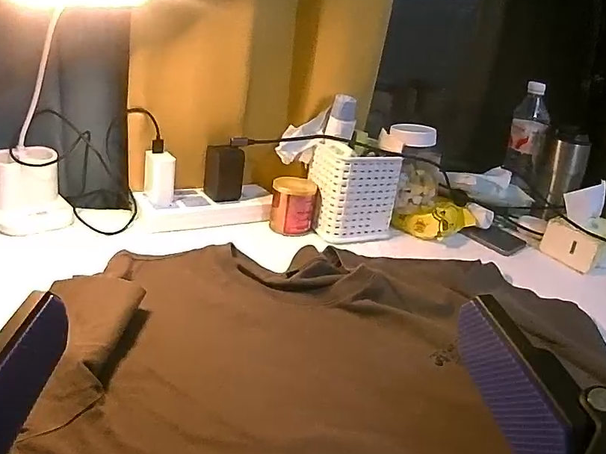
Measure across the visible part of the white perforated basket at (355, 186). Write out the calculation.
Real span ≈ 9.9 cm
Edge pixels: (319, 189), (394, 202)
Apparent span = sqrt((394 - 319)^2 + (202 - 189)^2) = 76 px
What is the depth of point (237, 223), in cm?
57.9
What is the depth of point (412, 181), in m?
0.578
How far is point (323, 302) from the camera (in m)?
0.417
